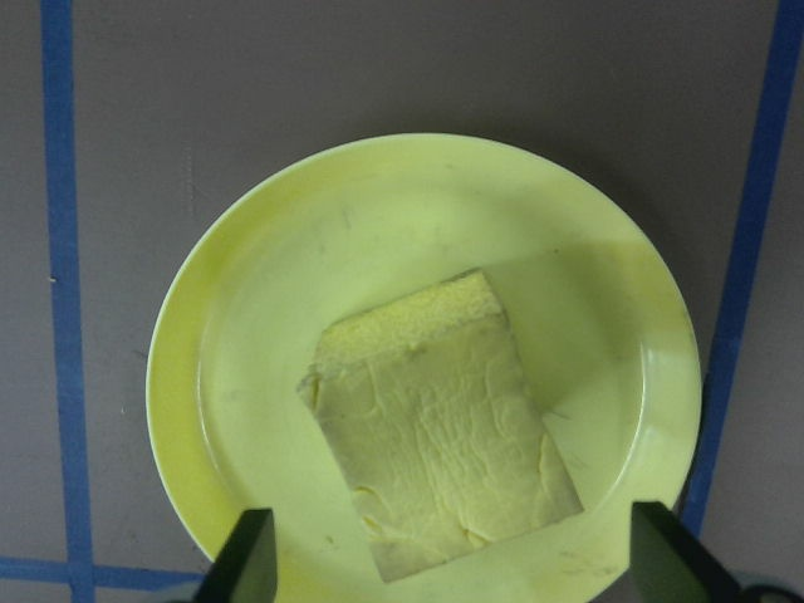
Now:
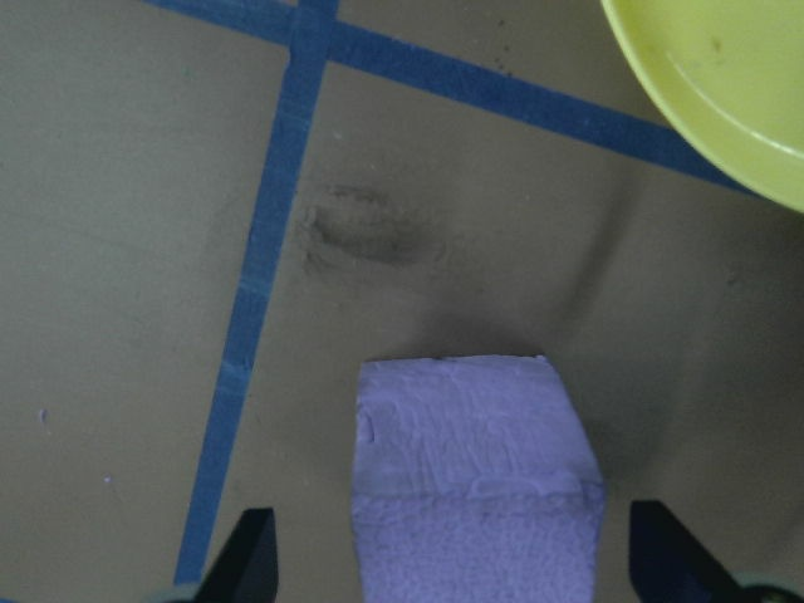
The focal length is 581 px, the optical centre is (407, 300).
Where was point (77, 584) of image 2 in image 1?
out of view
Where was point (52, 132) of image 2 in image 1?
out of view
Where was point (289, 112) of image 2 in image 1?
out of view
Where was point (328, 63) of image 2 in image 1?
[96, 588]
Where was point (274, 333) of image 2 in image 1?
out of view
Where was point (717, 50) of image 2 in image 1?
[332, 542]
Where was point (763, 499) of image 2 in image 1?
out of view
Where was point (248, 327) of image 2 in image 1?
out of view
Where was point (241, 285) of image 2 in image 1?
out of view
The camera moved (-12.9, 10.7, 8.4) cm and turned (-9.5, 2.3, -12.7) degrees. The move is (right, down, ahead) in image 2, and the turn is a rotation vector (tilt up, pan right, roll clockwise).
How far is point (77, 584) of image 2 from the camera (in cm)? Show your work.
In image 1: out of view, so can't triangulate
Depth by eye ~ 22.3 cm
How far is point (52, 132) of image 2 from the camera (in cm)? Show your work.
In image 1: out of view, so can't triangulate
Depth by eye ~ 16.1 cm
